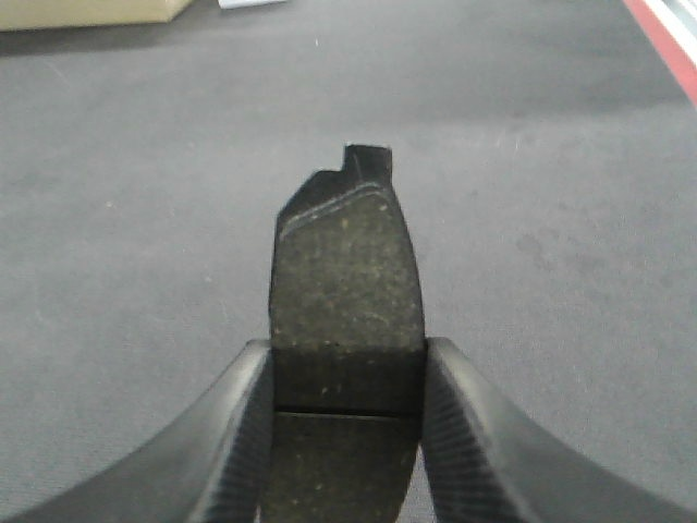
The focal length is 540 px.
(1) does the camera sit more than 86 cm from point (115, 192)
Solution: No.
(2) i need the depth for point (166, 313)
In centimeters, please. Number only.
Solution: 44.3
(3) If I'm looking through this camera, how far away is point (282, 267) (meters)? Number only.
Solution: 0.122
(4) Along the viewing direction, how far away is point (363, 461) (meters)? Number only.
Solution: 0.125
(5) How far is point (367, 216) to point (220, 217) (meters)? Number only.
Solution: 0.427
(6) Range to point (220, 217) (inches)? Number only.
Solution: 20.9
